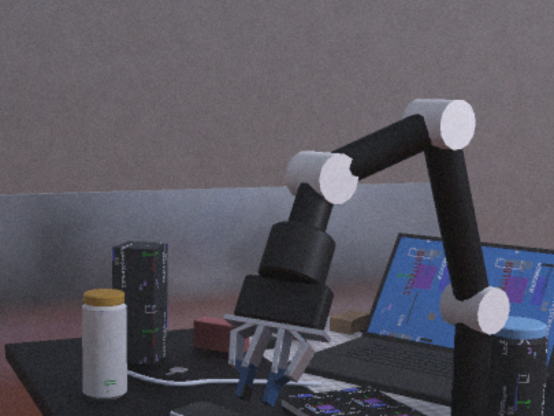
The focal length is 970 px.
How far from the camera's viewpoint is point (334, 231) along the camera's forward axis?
6.973 ft

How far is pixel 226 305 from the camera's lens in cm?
203.6

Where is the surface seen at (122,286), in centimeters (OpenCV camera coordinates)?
(-25.2, 12.8, 156.5)

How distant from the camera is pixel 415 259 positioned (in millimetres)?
1772

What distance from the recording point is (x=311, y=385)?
1.47m

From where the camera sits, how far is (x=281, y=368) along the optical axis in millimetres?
968

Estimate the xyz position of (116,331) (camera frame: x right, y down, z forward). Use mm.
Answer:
(-229, 177, 1373)

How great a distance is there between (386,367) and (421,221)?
72.2 cm

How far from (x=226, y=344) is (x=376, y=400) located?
364 millimetres

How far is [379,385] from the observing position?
1.46m

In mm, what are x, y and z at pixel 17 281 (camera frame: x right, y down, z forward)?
(-502, 141, 1843)

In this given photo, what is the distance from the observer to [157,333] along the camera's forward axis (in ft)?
5.19

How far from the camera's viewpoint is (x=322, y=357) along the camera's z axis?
159.3cm

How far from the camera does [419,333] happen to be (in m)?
1.69

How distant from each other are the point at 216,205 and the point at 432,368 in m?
0.64
